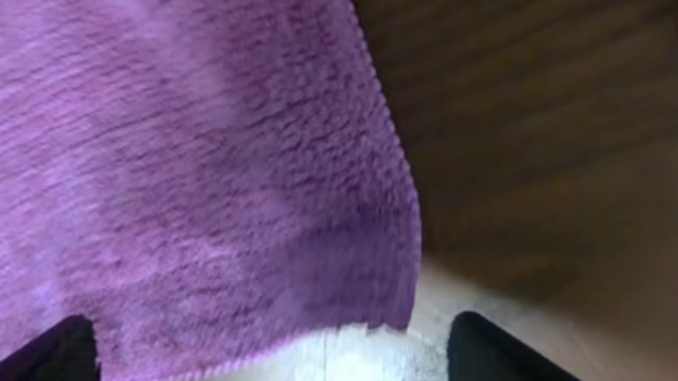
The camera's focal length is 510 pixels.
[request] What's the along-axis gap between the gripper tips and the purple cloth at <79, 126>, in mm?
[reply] 49mm
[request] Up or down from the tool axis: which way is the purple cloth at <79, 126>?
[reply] Up
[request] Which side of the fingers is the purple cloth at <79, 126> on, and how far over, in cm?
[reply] Left 4.7cm
